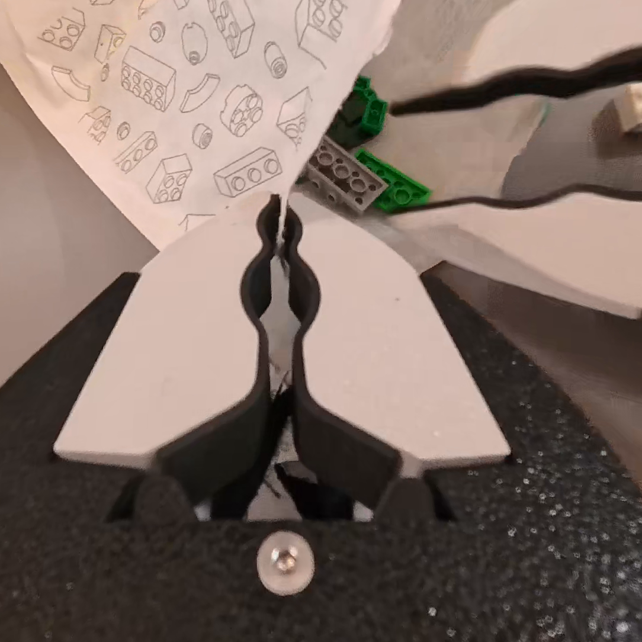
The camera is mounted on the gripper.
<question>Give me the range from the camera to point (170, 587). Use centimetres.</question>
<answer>5cm.</answer>
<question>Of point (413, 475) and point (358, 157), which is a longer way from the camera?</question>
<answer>Point (358, 157).</answer>
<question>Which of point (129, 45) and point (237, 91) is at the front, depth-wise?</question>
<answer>Point (237, 91).</answer>
